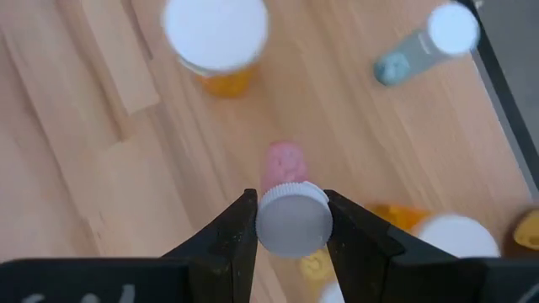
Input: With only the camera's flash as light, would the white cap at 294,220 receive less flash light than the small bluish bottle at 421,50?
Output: No
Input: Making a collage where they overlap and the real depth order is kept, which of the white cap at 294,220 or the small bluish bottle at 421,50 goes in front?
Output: The white cap
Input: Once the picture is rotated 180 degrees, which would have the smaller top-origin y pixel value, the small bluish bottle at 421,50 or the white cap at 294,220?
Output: The white cap
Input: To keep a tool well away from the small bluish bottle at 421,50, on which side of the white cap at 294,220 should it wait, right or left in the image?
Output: Left
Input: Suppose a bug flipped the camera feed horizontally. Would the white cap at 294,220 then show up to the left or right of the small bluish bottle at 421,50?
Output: Right
